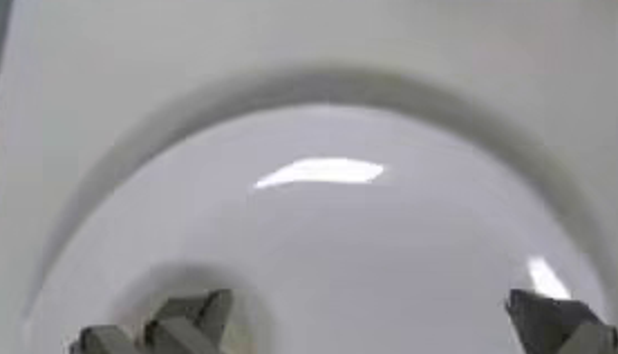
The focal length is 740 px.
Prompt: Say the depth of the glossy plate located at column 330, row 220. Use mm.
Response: around 396 millimeters

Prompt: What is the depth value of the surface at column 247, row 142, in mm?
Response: around 381 millimeters

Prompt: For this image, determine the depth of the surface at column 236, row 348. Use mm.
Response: around 399 millimeters

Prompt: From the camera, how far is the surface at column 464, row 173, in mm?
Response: around 383 millimeters

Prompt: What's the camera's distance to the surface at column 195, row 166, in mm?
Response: around 382 millimeters

